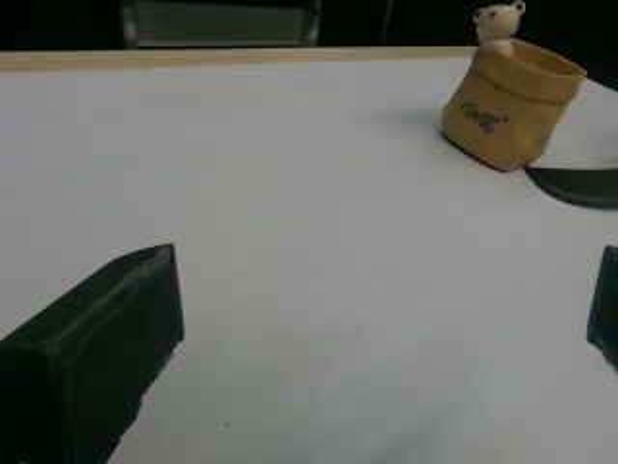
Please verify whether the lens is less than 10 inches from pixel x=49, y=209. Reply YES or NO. YES
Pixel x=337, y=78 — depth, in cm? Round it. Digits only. 40
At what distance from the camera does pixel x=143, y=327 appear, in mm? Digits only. 75
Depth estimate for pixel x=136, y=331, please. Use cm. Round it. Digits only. 7
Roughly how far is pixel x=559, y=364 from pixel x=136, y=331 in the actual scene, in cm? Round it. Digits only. 18
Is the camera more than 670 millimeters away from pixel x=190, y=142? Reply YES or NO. NO
